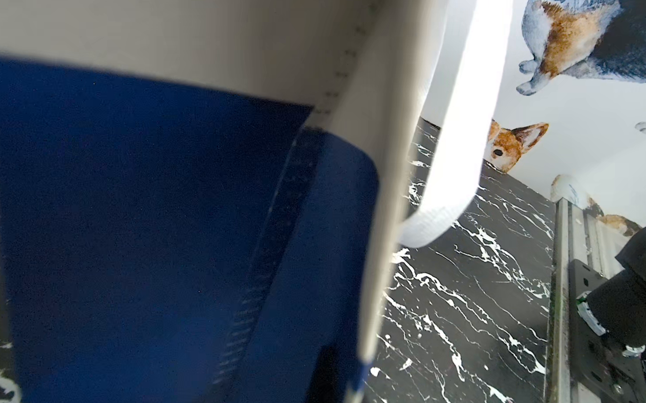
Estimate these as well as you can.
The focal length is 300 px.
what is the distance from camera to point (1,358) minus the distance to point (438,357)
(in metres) About -0.079 m.
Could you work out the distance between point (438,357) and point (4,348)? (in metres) roughly 0.301 m
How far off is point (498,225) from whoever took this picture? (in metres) I'd estimate 0.431 m.
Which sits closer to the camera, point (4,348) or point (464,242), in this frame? Looks like point (4,348).
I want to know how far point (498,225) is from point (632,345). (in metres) Best guess: 0.183 m.
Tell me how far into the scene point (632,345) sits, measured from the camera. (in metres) It's 0.302 m away.
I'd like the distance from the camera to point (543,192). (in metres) 0.588 m, roughly.
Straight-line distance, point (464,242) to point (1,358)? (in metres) Around 0.422 m, point to point.
